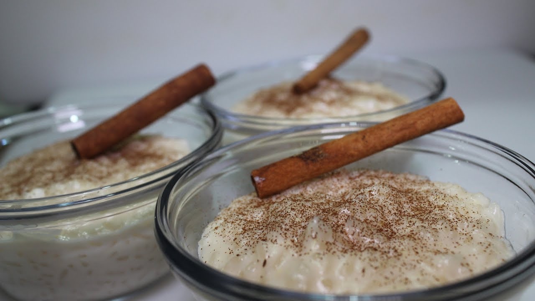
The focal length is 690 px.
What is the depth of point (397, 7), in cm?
40.1
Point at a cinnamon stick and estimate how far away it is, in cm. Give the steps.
Pixel: (353, 148)
Opposite edges: (254, 184), (459, 108)
Span in pixels = sqrt((459 - 254)^2 + (184 - 108)^2) = 219 px
Actual span: about 7.2 cm
Distance = focal length * actual span / span in pixels = 690 * 7.2 / 219 = 22.7 cm
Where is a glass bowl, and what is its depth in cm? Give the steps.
Pixel: (292, 70)
Opposite edges: (200, 102), (442, 76)
Span in pixels = sqrt((442 - 200)^2 + (102 - 76)^2) = 243 px
Actual span: about 11.8 cm
Distance = focal length * actual span / span in pixels = 690 * 11.8 / 243 = 33.5 cm
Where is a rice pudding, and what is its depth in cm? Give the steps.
Pixel: (358, 234)
Opposite edges: (200, 240), (504, 230)
Span in pixels = sqrt((504 - 200)^2 + (240 - 230)^2) = 304 px
Actual span: about 8.8 cm
Distance = focal length * actual span / span in pixels = 690 * 8.8 / 304 = 20.0 cm
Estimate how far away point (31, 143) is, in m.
0.31
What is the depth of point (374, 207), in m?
0.21
